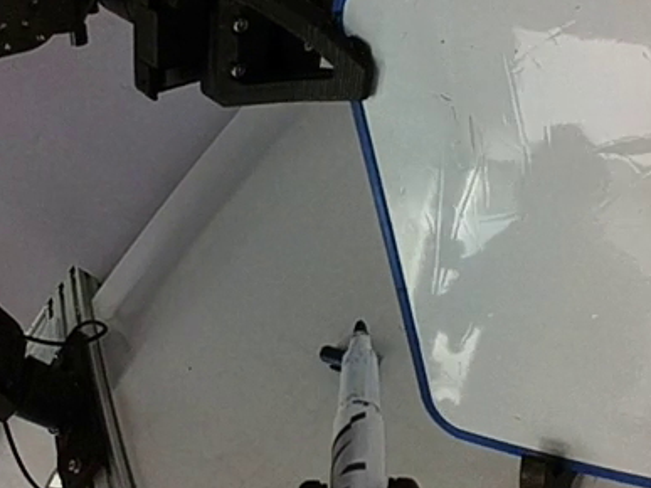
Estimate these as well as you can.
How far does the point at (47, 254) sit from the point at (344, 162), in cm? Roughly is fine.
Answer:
41 cm
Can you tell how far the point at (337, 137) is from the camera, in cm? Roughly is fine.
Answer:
50 cm
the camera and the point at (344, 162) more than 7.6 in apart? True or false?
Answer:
True
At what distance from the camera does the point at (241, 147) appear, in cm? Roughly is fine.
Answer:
61 cm
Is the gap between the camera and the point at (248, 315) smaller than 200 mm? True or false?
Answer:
False
